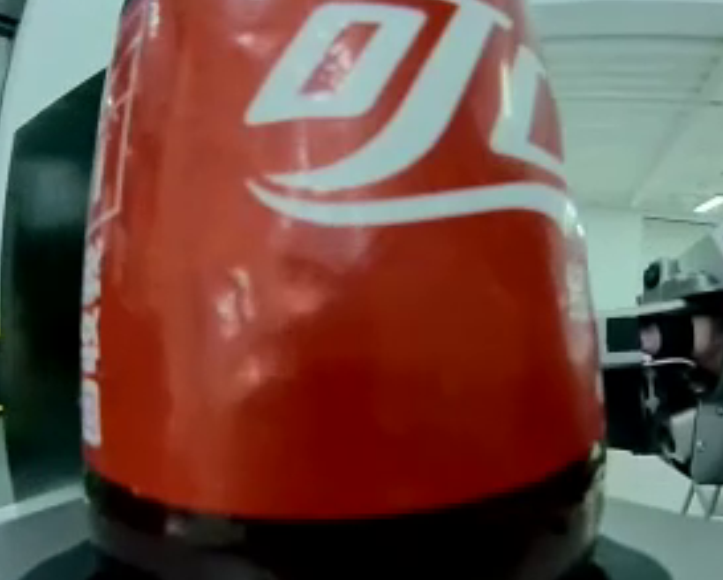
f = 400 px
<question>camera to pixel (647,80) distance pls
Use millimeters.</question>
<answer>2254</answer>
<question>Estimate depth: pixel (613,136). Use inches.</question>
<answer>126</answer>
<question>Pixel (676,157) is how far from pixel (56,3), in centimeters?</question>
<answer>526</answer>
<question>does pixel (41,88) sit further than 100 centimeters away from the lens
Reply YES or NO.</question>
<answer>YES.</answer>
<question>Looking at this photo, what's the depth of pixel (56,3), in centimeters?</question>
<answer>191</answer>
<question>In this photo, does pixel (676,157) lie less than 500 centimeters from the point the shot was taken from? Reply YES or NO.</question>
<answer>YES.</answer>
